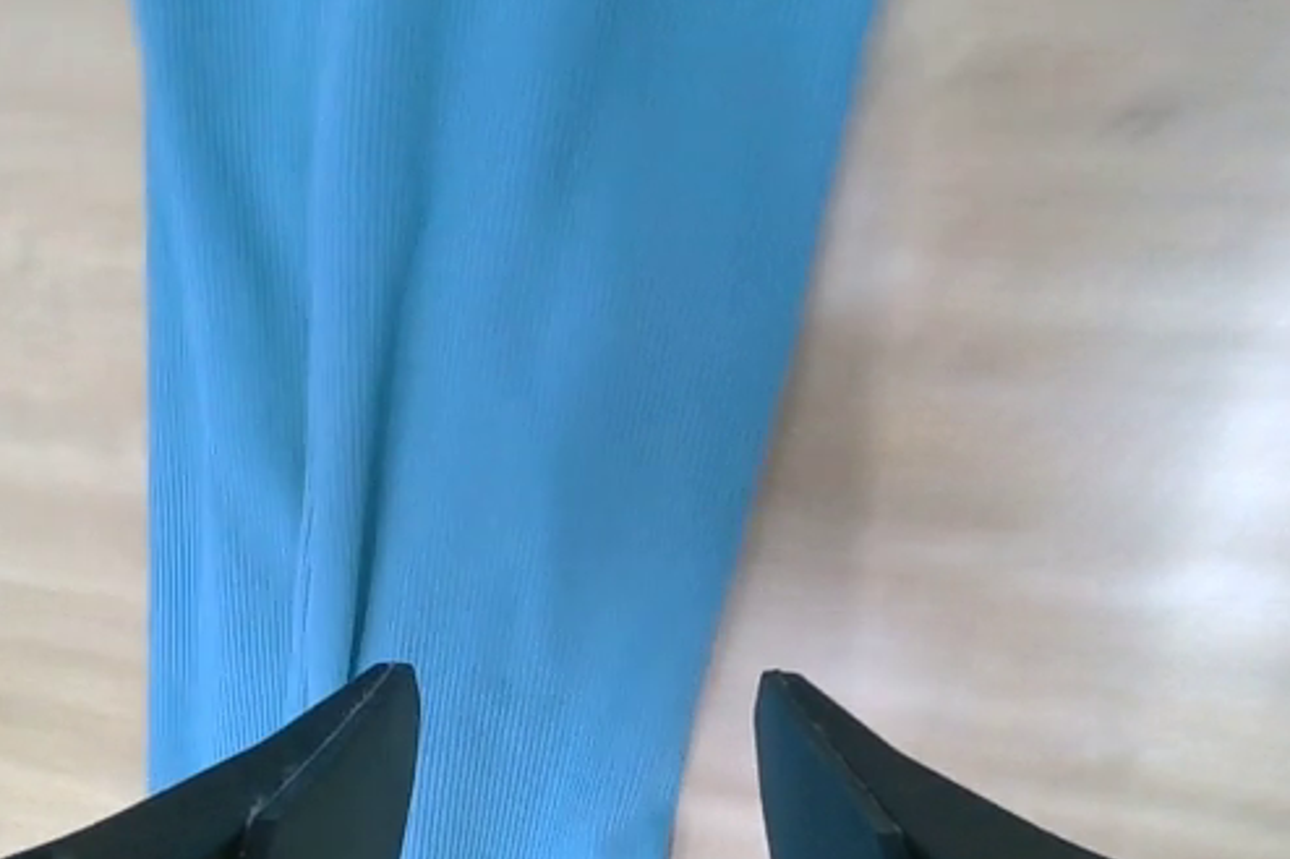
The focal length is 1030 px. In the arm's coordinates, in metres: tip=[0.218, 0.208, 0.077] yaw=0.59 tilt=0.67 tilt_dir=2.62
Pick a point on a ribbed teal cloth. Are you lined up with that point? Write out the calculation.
Ribbed teal cloth: at (487, 197)
Going straight down, the gripper lands at: (685, 578)
Offset right in the image ≈ -0.038 m
Offset up in the image ≈ 0.072 m
Image right, in the arm's axes = (cos(yaw), sin(yaw)) = (cos(0.59), sin(0.59)) = (0.831, 0.556)
Image up, in the arm's axes = (-sin(yaw), cos(yaw)) = (-0.556, 0.831)
Move = offset right × image right + offset up × image up = -0.038 × (0.831, 0.556) + 0.072 × (-0.556, 0.831) = (-0.072, 0.039) m
Goal = tip + move = (0.218, 0.208) + (-0.072, 0.039) = (0.146, 0.247) m
Length of the move = √((-0.072)² + 0.039²) = 0.082 m
Lined up (within 0.02 m)? 0.082 ≥ 0.02, so no
